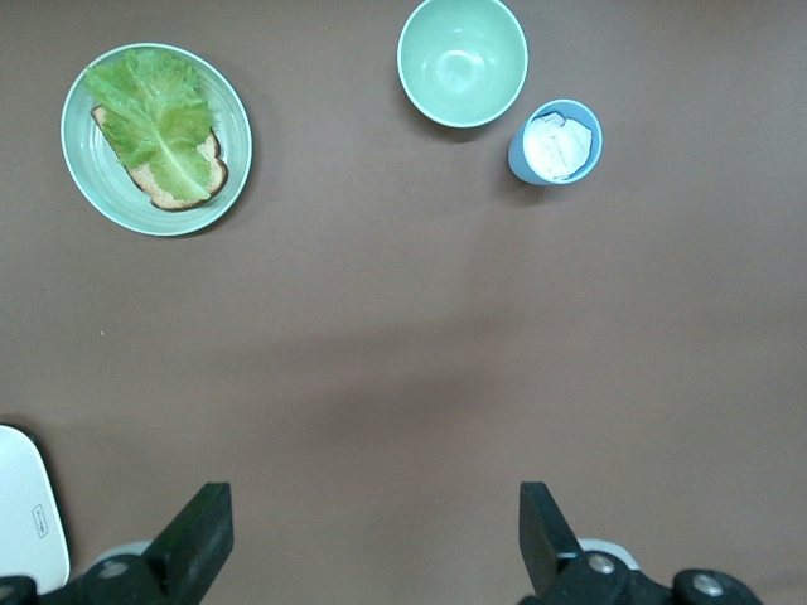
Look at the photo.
the cup at (573,110) less than 260 millimetres from the end effector fingertips
True or false? False
